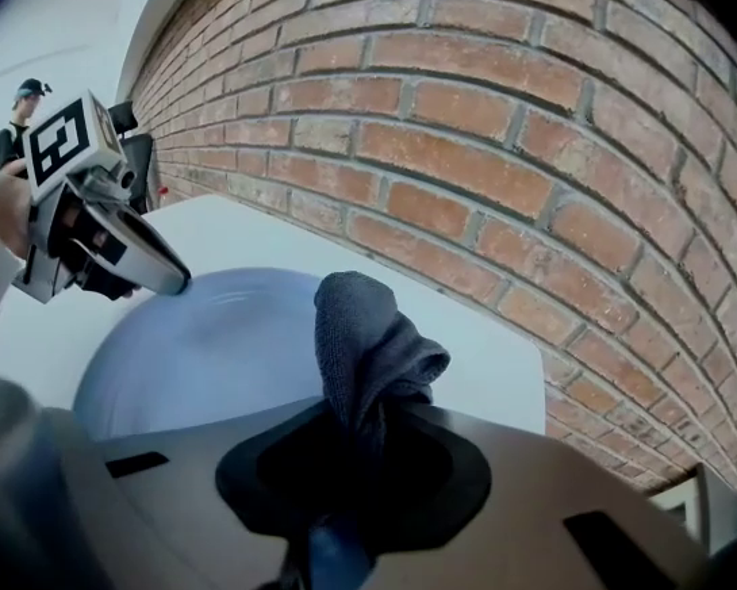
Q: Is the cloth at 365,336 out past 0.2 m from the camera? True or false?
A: false
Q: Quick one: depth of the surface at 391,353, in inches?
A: 3.8 in
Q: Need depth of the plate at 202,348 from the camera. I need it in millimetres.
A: 151 mm
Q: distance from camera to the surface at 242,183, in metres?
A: 0.378 m
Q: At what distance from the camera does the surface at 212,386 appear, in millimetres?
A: 136 mm
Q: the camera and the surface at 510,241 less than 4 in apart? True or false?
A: false
